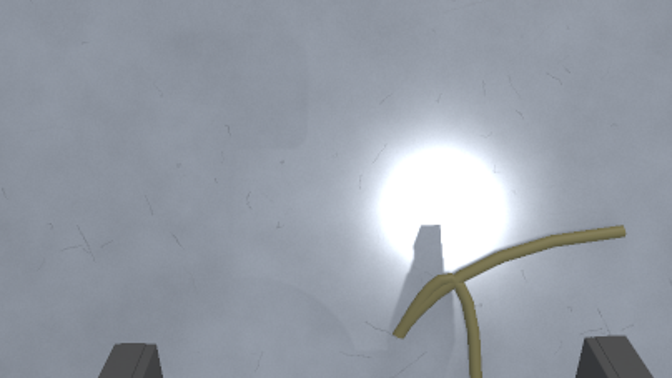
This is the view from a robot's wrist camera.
Input: How far should the fingers shift up or down, in the wrist frame, to be in line with the spot at pixel column 227, row 89?
Output: On the wrist cam picture, the spot at pixel column 227, row 89 is away from where the fingers aim, vertically, by 19 mm up.
Input: Estimate the vertical offset, in the gripper's own frame, from the end-effector axis to the spot at pixel column 30, row 15.
Output: Looking through the wrist camera, the vertical separation between the gripper's forward line and the spot at pixel column 30, row 15 is 46 mm up.
Input: distance left right from fingers to the spot at pixel column 227, row 89?
Output: The left/right displacement of the spot at pixel column 227, row 89 relative to the tool tip is 52 mm to the left.
Input: depth from camera for the spot at pixel column 30, row 15
Output: In this image, the depth of the spot at pixel column 30, row 15 is roughly 238 mm.
Input: Before grasping the spot at pixel column 30, row 15, should you move the gripper right? Answer yes or no.
Output: no
Input: What advance is still needed to bring the fingertips level with the spot at pixel column 227, row 89?
Output: In the gripper's forward direction, the gap from the tips to the spot at pixel column 227, row 89 measures 142 mm.
